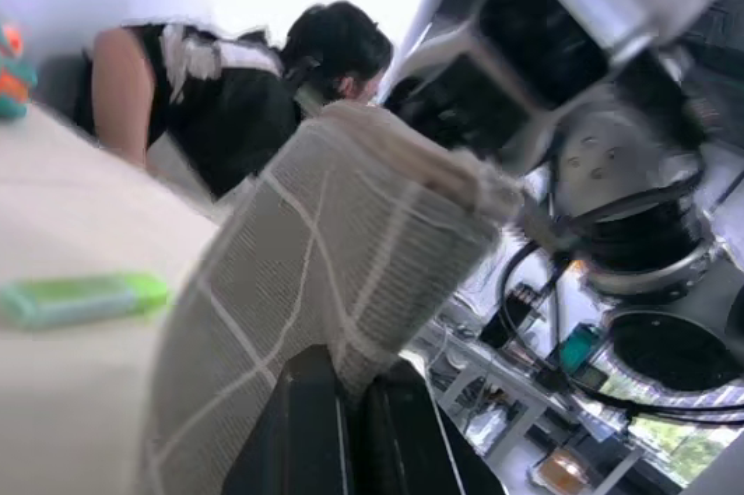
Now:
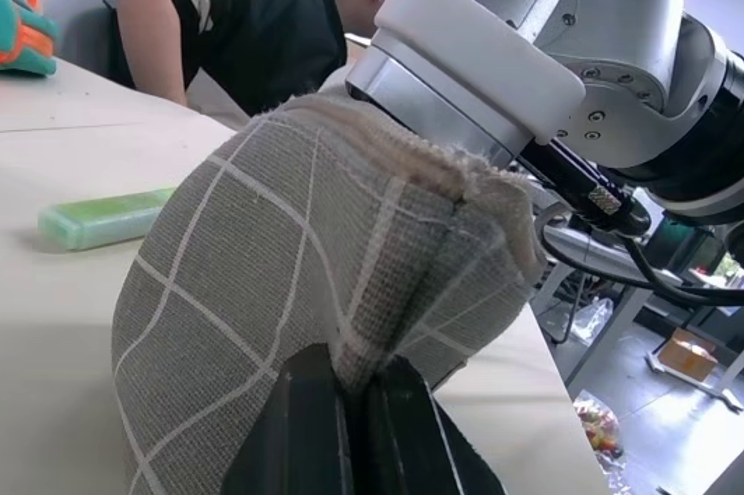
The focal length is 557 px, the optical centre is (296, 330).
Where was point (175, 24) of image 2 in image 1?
[147, 91]
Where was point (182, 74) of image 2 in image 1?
[145, 140]
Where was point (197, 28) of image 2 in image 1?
[168, 99]
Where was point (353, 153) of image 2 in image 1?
on the gripper
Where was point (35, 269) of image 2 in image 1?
out of view
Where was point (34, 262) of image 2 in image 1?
out of view
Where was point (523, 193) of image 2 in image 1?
on the gripper
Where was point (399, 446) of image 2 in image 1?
on the gripper
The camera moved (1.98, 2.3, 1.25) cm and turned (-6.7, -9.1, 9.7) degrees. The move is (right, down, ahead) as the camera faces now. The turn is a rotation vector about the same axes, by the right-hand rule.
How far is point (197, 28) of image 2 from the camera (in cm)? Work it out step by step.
In image 1: (168, 99)
Lens distortion: small
Corrected for the turn = (168, 99) rotated by (6.7, 9.1, -9.7) degrees = (211, 46)
Disparity in y = 46 − 28 = 18 px
Pixels from centre = 46 − 330 = -284 px
Depth = (focal length × move down − pixels from centre × move ahead) ÷ disparity = (557 × 2.3 − (-284) × 1.25) ÷ 18 = (1281.1 − (-355)) ÷ 18 = 1636.1 ÷ 18 = 90.9 cm
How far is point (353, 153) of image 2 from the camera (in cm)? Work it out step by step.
In image 1: it moves with the camera, so can't triangulate
Depth ≈ 8.6 cm
